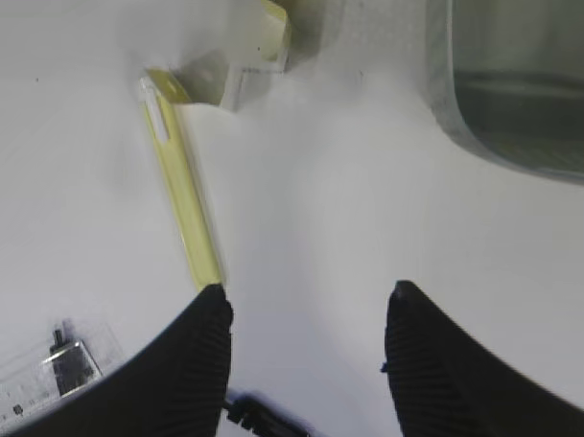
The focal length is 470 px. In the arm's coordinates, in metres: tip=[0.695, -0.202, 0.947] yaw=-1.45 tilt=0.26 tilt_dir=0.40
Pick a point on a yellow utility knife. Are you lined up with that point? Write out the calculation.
Yellow utility knife: pixel (163, 91)
Going straight down, the gripper lands at: (318, 196)
Error right in the picture ≈ -0.079 m
Error up in the picture ≈ 0.058 m
Picture right, in the arm's axes = (cos(yaw), sin(yaw)) = (cos(-1.45), sin(-1.45)) = (0.121, -0.993)
Picture up, in the arm's axes = (-sin(yaw), cos(yaw)) = (0.993, 0.121)
Move = error right × picture right + error up × picture up = -0.079 × (0.121, -0.993) + 0.058 × (0.993, 0.121) = (0.048, 0.085) m
New position = tip + move = (0.695, -0.202) + (0.048, 0.085) = (0.743, -0.117) m
Distance to move = √(0.048² + 0.085²) = 0.098 m
Lined up (within 0.02 m)? 0.098 ≥ 0.02, so no
